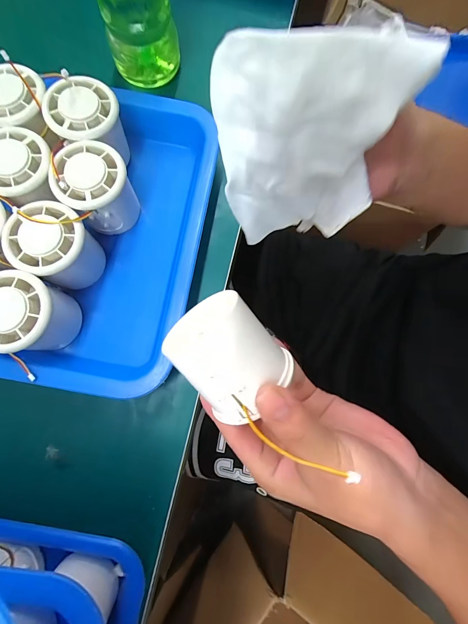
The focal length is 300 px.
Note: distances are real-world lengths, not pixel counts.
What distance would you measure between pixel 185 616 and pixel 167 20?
91.8cm

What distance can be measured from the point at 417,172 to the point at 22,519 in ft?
1.218

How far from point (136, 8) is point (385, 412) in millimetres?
441

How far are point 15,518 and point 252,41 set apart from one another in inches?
12.73

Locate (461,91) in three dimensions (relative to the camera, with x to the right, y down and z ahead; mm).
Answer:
(572, -554, 753)

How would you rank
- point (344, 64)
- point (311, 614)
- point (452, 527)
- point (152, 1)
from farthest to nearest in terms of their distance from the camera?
1. point (311, 614)
2. point (152, 1)
3. point (452, 527)
4. point (344, 64)

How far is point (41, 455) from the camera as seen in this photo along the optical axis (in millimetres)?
243

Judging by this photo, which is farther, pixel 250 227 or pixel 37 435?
pixel 37 435

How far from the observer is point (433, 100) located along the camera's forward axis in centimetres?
76.8

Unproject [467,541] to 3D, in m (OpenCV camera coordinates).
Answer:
(0.146, 0.144, 0.188)

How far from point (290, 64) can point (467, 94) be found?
95.1 centimetres

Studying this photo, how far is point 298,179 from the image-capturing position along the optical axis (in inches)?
6.56

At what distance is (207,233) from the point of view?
29.1cm

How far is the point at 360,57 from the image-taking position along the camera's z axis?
129mm

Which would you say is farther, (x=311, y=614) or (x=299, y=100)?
(x=311, y=614)

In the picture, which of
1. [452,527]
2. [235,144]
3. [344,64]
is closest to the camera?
[344,64]

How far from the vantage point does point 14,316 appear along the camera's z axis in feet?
0.670

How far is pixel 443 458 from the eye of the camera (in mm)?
267

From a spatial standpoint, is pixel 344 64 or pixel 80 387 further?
pixel 80 387

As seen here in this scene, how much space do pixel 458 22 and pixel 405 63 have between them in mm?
1152

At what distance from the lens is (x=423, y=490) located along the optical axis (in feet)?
0.591

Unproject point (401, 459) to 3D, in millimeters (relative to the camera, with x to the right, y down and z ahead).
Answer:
(102, 90, 183)

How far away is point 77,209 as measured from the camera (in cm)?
22.7
